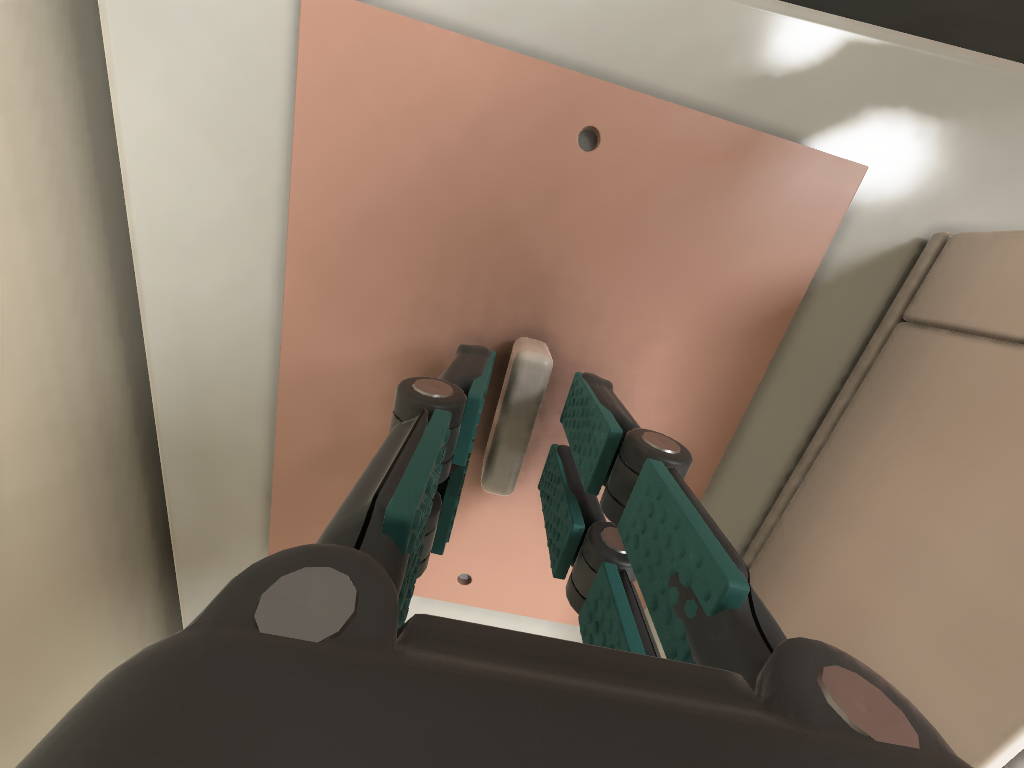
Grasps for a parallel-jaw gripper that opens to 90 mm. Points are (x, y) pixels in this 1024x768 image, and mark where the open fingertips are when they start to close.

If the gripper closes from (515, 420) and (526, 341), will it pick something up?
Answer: No

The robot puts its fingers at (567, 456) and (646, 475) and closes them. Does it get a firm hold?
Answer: No

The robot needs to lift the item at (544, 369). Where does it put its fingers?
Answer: [[470, 397], [557, 417]]

